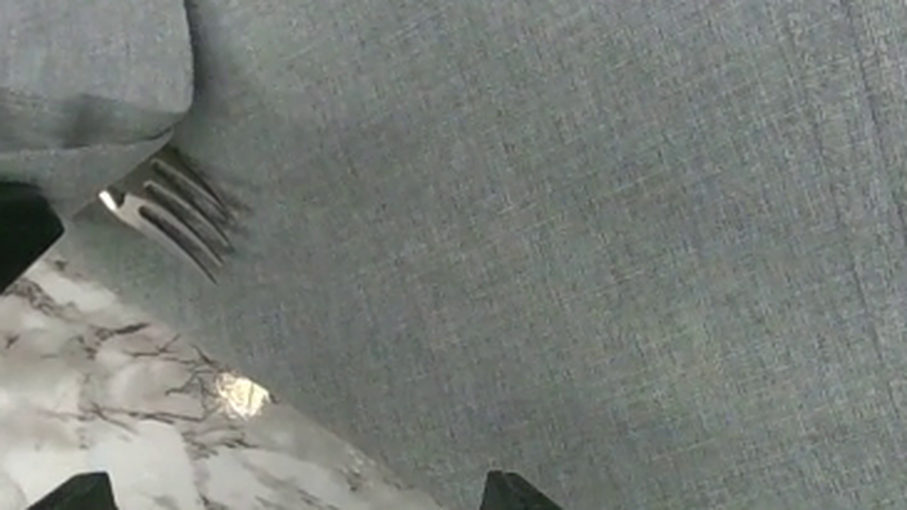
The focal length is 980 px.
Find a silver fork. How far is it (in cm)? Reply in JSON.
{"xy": [165, 200], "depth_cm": 28.2}
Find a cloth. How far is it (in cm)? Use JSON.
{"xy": [552, 58], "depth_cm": 22.5}
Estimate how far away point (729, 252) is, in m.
0.22
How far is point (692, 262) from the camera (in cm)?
22.0
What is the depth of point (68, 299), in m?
0.31
